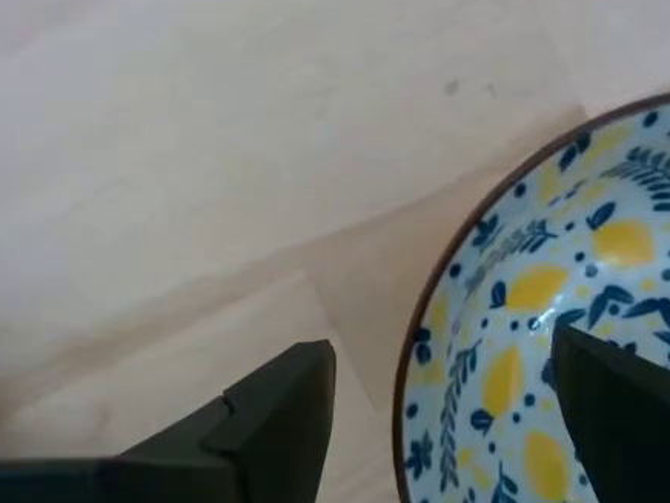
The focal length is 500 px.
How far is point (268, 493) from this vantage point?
0.07m

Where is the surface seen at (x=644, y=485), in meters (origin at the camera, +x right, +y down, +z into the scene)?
(0.046, 0.035, 0.068)

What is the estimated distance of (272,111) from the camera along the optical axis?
0.501 feet

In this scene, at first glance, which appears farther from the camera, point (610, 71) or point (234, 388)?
point (610, 71)

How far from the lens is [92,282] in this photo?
16.0cm

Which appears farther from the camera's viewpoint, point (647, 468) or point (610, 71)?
point (610, 71)

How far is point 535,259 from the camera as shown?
139 millimetres

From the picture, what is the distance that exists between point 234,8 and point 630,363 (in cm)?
14.3

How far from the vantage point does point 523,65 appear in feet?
0.47

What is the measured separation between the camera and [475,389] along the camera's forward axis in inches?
5.59

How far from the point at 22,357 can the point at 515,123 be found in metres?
0.17

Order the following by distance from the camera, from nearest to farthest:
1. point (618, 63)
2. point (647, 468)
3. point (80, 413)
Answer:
point (647, 468) < point (618, 63) < point (80, 413)

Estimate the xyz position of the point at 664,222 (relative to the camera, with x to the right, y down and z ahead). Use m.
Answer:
(0.095, -0.009, 0.134)

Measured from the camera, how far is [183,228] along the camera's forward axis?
157mm

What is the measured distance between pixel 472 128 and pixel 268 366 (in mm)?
97

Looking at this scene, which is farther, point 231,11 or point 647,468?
point 231,11

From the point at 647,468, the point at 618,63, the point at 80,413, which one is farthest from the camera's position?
the point at 80,413

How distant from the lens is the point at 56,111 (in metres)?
0.16

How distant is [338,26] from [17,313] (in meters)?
0.13

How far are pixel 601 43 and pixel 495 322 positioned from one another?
89 millimetres

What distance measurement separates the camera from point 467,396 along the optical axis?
141mm

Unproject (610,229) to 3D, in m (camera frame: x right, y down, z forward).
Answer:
(0.080, -0.006, 0.135)
